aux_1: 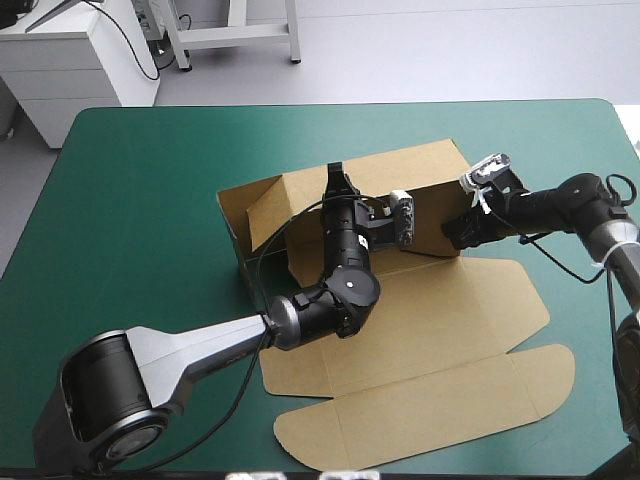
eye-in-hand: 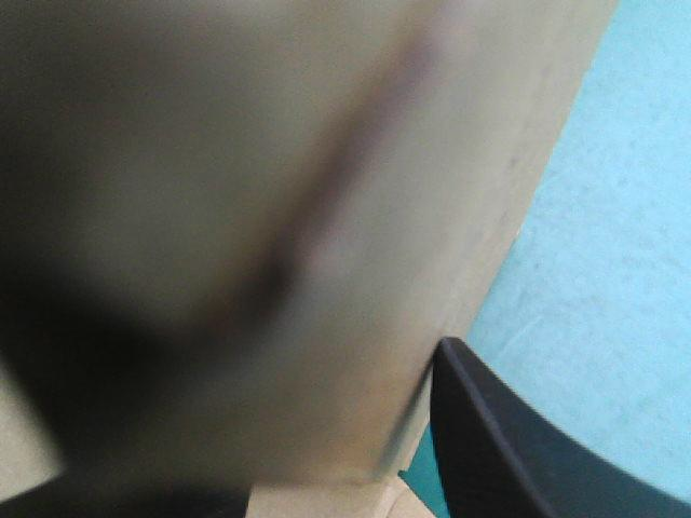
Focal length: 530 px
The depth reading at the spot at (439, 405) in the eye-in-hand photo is 0.110 meters.
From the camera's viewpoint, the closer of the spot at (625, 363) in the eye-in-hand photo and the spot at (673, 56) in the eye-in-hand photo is the spot at (625, 363) in the eye-in-hand photo.
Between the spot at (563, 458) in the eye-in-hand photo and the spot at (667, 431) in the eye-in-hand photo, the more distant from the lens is the spot at (667, 431) in the eye-in-hand photo.
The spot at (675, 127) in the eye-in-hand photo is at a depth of 0.215 meters.
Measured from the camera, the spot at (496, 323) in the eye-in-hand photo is 0.201 meters away.
